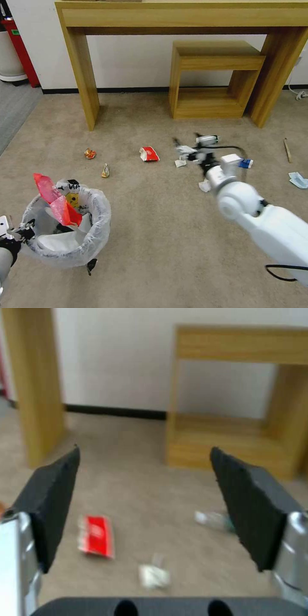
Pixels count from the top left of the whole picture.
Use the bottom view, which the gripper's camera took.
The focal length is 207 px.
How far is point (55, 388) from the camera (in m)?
1.165
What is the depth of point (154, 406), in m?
1.433
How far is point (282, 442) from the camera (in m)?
0.987
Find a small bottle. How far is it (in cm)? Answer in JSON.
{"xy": [213, 519], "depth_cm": 73.3}
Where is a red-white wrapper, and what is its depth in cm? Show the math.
Position in the image: (96, 531)
Opposite edges: (95, 516), (95, 554)
Size in the image = 554 - 516 = 38 px
True size ≈ 12.0 cm
Distance from the camera = focal length × true size / size in the image = 207 × 12.0 / 38 = 65.4 cm
